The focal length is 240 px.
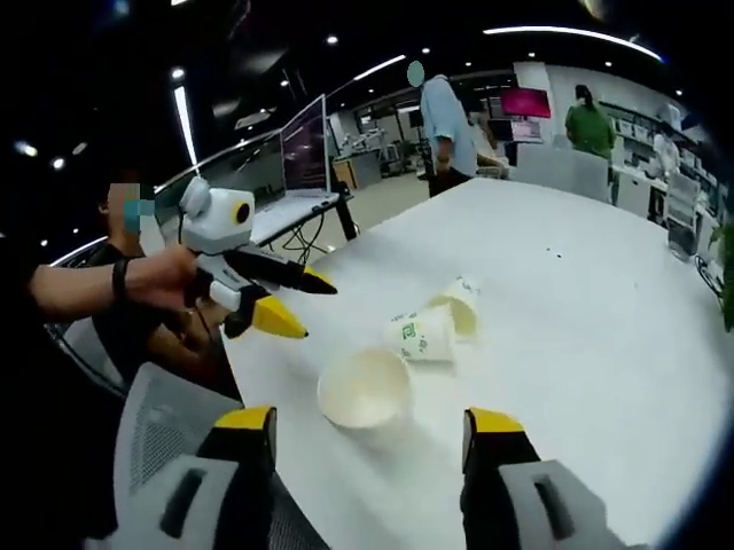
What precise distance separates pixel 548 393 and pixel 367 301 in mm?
325

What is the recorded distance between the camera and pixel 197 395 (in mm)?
254

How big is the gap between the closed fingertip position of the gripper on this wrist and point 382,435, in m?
0.076

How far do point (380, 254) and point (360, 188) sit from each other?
4.349 m

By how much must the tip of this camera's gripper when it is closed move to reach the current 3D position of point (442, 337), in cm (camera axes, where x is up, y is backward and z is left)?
(0.7, -12.7, -7.0)

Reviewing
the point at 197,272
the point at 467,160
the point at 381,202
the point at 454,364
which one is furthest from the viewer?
the point at 381,202

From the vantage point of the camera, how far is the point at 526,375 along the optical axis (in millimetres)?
234

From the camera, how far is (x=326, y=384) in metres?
0.178

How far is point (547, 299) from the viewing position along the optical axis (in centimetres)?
31.3

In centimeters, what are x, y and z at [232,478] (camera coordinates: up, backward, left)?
(-5.6, -4.8, 4.1)

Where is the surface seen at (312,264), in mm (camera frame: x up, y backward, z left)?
(79, -620, 146)

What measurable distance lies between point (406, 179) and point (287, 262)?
467.7cm

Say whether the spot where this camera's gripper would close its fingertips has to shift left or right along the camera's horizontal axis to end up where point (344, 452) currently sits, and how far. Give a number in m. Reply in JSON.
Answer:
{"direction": "left", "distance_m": 0.037}

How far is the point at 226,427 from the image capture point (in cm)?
7.5

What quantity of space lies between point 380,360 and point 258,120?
5788 millimetres

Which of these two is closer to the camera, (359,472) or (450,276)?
(359,472)

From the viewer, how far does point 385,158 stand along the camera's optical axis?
473.2 cm

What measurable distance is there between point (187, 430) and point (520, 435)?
32.1cm

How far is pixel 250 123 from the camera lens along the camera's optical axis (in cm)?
377.8

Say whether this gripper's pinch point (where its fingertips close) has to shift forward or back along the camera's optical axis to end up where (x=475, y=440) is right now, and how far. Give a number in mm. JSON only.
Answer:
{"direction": "back", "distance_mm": 53}

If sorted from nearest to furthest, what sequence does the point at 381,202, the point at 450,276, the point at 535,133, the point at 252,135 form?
1. the point at 450,276
2. the point at 535,133
3. the point at 381,202
4. the point at 252,135

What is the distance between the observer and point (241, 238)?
9.46 inches

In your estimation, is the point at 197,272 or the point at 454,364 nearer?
the point at 197,272

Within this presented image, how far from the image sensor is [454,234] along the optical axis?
0.558 meters

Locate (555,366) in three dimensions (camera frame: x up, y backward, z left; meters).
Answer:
(-0.090, -0.225, -0.235)

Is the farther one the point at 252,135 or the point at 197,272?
the point at 252,135

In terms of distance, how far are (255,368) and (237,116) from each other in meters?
5.449
